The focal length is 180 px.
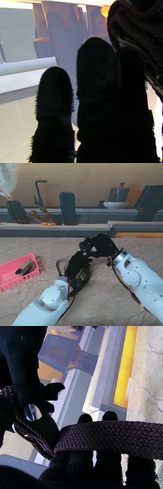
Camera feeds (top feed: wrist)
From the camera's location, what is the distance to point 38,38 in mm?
361

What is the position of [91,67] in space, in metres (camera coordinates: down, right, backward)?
(-0.006, 0.005, -0.082)

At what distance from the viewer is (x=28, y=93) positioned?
1.139 ft

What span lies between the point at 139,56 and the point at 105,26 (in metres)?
0.355

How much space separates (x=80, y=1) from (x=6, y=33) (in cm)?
16.7

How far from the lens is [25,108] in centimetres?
34.4

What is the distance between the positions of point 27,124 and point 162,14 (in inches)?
11.80

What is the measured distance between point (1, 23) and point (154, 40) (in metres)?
0.292

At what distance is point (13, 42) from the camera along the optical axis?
340mm

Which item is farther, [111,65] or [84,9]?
[84,9]

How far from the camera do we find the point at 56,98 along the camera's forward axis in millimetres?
107

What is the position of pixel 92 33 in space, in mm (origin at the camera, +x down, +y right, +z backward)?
(-108, 28, -424)

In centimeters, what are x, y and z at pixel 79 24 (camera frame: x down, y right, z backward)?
(-12.1, -0.1, -40.7)

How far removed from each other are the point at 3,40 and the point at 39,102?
0.832 feet

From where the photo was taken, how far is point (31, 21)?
356 millimetres

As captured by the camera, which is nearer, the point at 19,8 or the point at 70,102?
the point at 70,102

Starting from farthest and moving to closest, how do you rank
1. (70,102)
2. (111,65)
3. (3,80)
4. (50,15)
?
(50,15), (3,80), (70,102), (111,65)

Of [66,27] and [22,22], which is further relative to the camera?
[66,27]

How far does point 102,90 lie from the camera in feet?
0.276

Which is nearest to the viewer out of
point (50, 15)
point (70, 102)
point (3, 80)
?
point (70, 102)

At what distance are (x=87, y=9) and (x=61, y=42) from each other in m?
0.105

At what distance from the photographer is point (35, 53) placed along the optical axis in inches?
14.09

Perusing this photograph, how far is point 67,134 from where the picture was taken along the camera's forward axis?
109 millimetres
